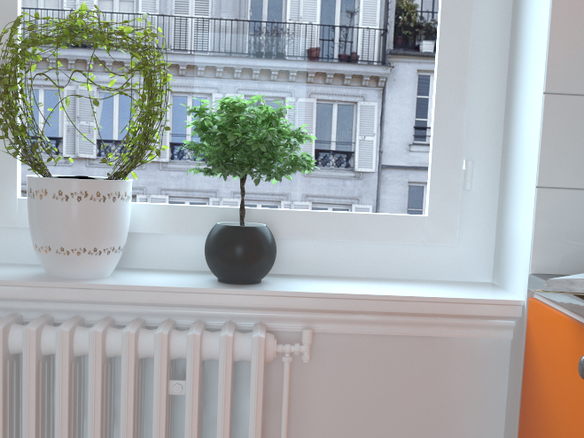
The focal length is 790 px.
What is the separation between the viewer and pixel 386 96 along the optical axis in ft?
5.95

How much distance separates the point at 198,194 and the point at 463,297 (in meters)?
0.65

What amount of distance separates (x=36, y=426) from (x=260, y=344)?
47cm

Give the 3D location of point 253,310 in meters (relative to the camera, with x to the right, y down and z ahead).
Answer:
(-0.08, 0.19, 1.65)

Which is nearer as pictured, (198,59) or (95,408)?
(95,408)

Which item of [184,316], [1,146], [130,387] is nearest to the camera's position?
[130,387]

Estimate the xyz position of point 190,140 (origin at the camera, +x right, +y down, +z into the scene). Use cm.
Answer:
(-23, -18, 182)

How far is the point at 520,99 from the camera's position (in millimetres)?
1715

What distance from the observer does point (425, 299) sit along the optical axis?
1.61 meters

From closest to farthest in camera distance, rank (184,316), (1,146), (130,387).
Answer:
(130,387) → (184,316) → (1,146)

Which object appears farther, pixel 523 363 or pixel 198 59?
pixel 198 59

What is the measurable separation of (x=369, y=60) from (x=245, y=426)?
0.87 m

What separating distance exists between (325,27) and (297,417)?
0.87 meters

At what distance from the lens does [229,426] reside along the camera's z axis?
1565 millimetres

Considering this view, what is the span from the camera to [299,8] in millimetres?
1797

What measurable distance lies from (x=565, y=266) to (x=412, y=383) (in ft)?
1.34

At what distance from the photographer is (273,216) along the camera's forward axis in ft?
5.97

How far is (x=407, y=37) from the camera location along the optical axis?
1.81 metres

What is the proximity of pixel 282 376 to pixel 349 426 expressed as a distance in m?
0.19

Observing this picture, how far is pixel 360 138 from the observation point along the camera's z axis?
182 centimetres

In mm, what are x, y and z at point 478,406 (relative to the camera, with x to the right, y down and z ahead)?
(409, 412, 1696)

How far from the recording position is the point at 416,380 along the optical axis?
5.55 feet

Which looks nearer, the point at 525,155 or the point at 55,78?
the point at 525,155
